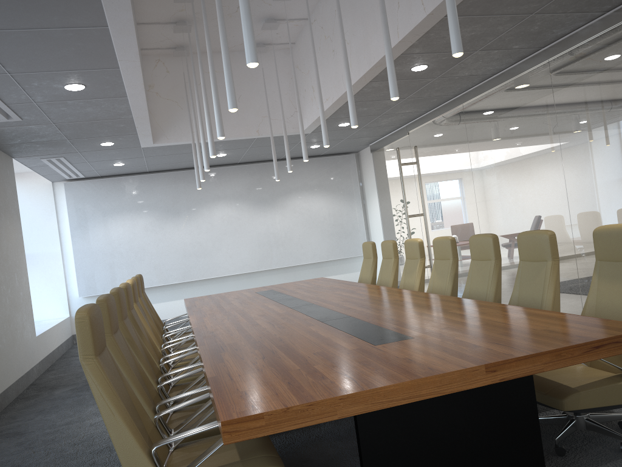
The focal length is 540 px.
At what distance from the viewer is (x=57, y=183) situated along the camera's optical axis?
1160 centimetres

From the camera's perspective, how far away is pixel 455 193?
9.08 meters

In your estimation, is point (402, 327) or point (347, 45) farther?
point (347, 45)

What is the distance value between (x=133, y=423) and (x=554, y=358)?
2146 millimetres

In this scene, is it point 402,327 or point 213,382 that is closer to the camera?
point 213,382

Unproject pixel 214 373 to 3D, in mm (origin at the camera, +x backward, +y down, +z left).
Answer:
(-3152, 816, 567)

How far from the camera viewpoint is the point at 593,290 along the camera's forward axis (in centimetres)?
397

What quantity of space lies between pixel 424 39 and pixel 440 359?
400 centimetres

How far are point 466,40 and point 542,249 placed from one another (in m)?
2.67

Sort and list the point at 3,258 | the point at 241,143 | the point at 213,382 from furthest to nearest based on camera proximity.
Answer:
the point at 241,143 > the point at 3,258 > the point at 213,382

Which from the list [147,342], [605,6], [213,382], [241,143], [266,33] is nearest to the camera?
[213,382]

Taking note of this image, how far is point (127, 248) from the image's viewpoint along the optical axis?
11712mm

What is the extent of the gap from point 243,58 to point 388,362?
779 centimetres

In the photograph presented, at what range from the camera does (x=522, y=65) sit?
7.00 meters

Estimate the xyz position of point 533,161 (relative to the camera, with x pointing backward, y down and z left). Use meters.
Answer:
(-7.09, -0.95, -2.92)

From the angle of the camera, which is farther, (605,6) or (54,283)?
(54,283)

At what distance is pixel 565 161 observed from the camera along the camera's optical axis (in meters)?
6.52

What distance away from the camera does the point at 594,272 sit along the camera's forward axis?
3993 mm

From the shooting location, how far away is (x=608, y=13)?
5.61m

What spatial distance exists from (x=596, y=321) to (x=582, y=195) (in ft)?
12.0

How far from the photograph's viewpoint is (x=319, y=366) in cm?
297

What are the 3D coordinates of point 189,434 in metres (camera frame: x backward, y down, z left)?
(-2.74, 1.02, 0.62)

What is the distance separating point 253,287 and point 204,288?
1129 mm
